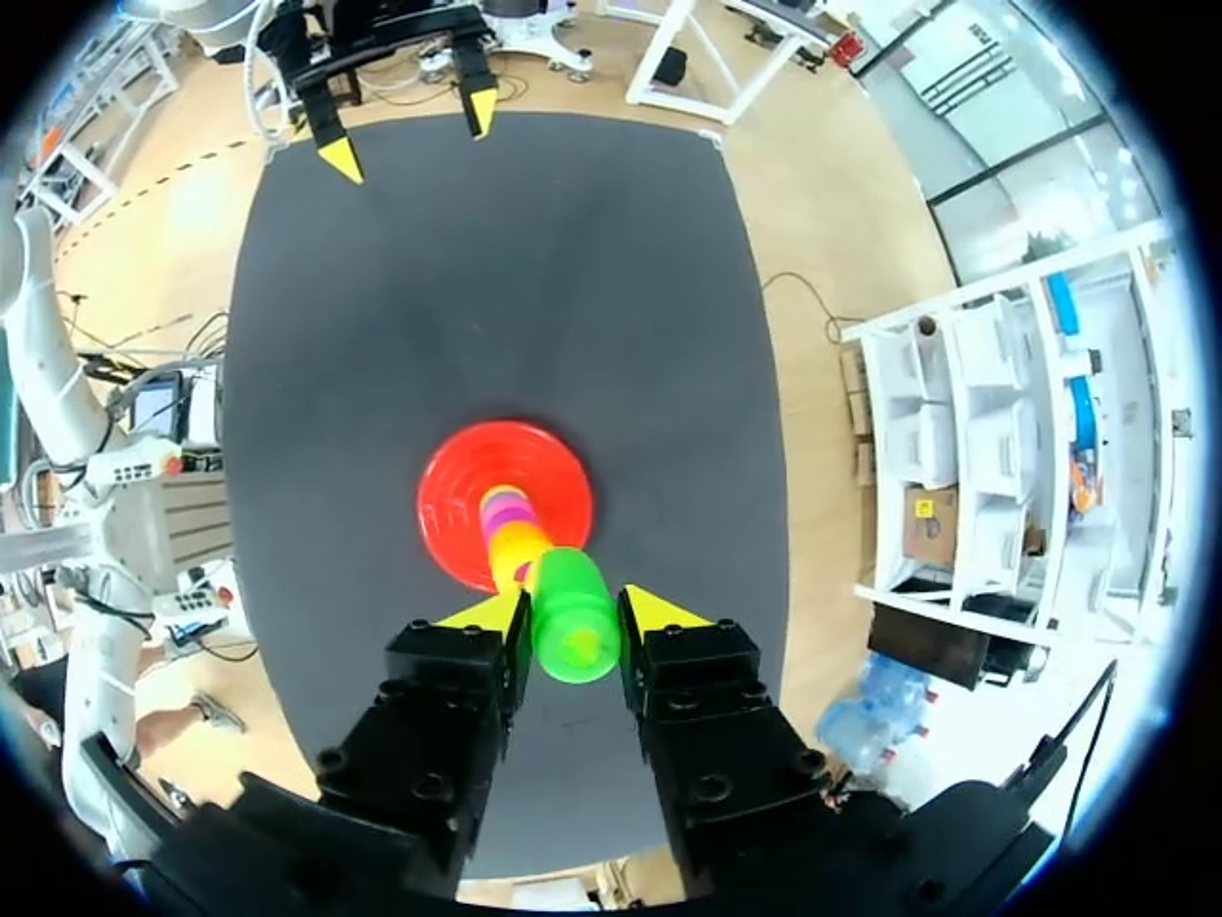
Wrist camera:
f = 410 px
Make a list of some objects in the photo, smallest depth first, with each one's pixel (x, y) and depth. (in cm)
red plate: [472, 461], 36.6 cm
white plastic bin: [921, 449], 109.9 cm
white plastic bin: [913, 365], 112.0 cm
cardboard box: [860, 415], 135.3 cm
cardboard box: [865, 449], 135.4 cm
cardboard box: [852, 367], 135.4 cm

